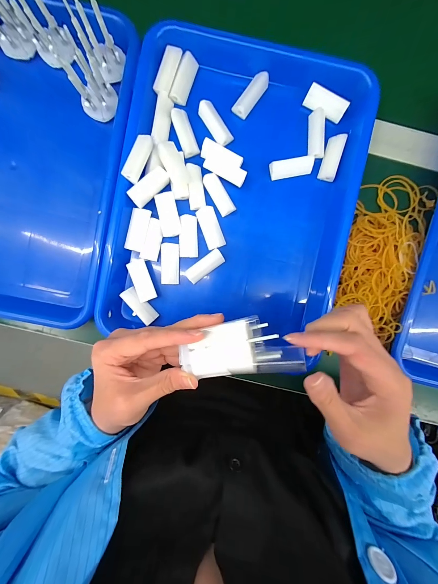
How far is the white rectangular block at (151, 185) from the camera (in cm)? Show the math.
Endpoints: (132, 201), (165, 171)
Actual size ≈ 4.8 cm
Size in pixels = sqrt((165 - 132)^2 + (201 - 171)^2) = 45 px
Focal length ≈ 240 px
Distance from the camera = focal length * actual size / size in pixels = 240 * 4.8 / 45 = 25.6 cm
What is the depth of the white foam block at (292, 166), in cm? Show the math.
Endpoints: (269, 170), (314, 162)
Actual size ≈ 5.1 cm
Size in pixels = sqrt((314 - 269)^2 + (170 - 162)^2) = 46 px
Distance from the camera = focal length * actual size / size in pixels = 240 * 5.1 / 46 = 26.6 cm
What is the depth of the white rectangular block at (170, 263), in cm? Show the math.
Endpoints: (169, 242), (170, 284)
Actual size ≈ 4.8 cm
Size in pixels = sqrt((170 - 169)^2 + (284 - 242)^2) = 42 px
Distance from the camera = focal length * actual size / size in pixels = 240 * 4.8 / 42 = 27.4 cm
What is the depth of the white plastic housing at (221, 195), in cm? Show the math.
Endpoints: (206, 173), (229, 214)
Actual size ≈ 5.2 cm
Size in pixels = sqrt((229 - 206)^2 + (214 - 173)^2) = 47 px
Distance from the camera = focal length * actual size / size in pixels = 240 * 5.2 / 47 = 26.6 cm
